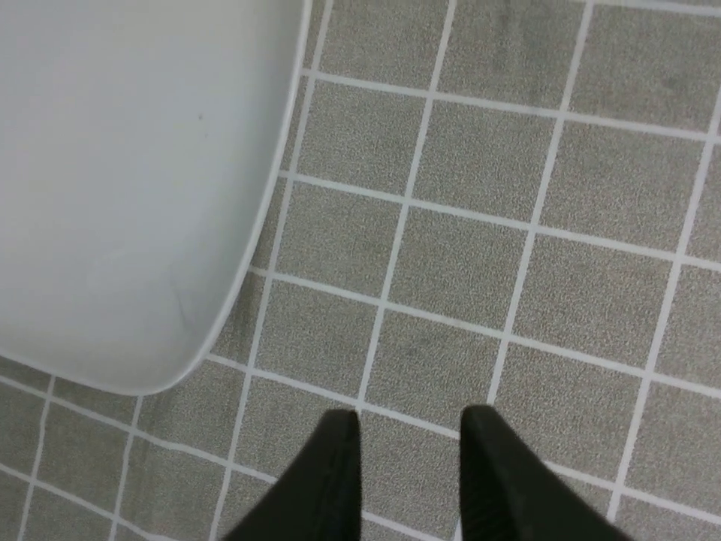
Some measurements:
Relative to the camera, the spot at pixel (137, 346) sits at a depth of 29.1 centimeters.
Subtracting the depth of the spot at pixel (367, 355) from that of the plate @ (73, 187) gives 4.6 centimeters.
The spot at pixel (553, 200) has a depth from the camera of 23.7 centimeters.
